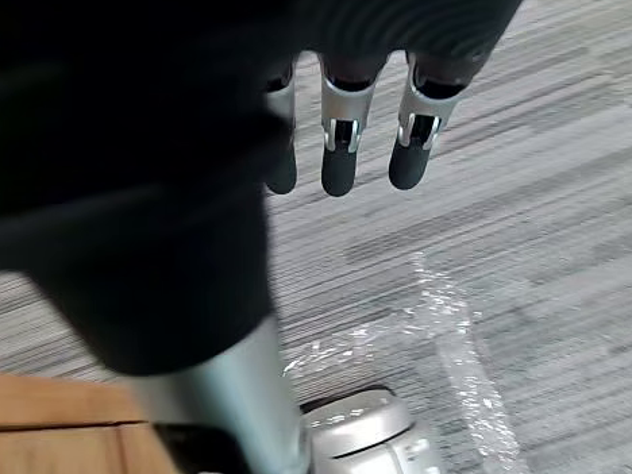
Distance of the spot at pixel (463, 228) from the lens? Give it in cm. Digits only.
66.6
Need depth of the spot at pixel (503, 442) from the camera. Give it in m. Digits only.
0.556
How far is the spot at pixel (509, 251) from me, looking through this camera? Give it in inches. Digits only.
25.4
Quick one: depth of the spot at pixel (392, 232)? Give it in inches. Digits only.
26.7
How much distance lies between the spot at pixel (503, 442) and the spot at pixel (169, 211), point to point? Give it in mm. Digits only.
641
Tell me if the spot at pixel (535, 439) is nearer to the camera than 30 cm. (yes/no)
no
